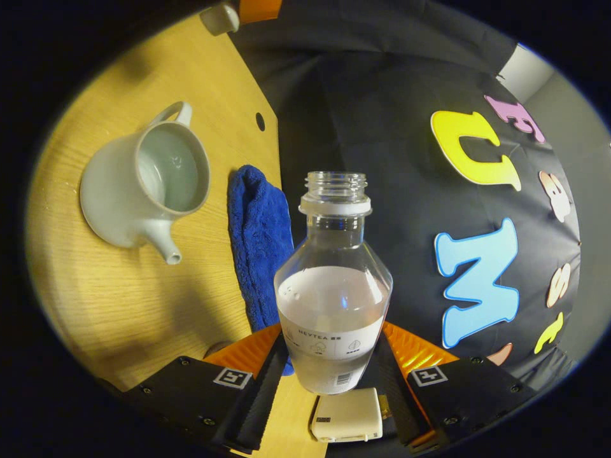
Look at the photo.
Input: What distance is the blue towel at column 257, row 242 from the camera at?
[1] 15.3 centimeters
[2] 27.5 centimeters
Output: [2]
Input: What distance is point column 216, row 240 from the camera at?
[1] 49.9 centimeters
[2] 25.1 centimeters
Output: [2]
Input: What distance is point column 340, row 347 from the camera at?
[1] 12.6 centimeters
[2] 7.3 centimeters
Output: [2]
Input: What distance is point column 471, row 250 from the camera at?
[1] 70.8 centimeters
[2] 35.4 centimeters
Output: [2]
